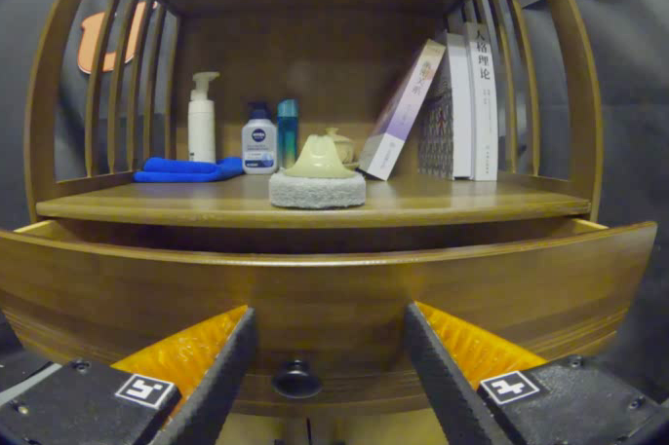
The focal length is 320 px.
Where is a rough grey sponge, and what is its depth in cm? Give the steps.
Location: (302, 193)
Edge pixels: (269, 190), (364, 192)
Size in pixels = √((364 − 269)² + (192 − 190)²) = 95 px
Physical size ≈ 7.1 cm
Distance = focal length × physical size / size in pixels = 320 × 7.1 / 95 = 23.9 cm
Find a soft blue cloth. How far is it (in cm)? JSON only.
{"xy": [164, 170], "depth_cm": 41.9}
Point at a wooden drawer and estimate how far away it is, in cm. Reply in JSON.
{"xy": [95, 297], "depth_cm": 13.8}
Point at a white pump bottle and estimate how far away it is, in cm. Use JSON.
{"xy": [198, 102], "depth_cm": 47.2}
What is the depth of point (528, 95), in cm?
30.9
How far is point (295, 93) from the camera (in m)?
0.553
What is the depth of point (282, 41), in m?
0.536
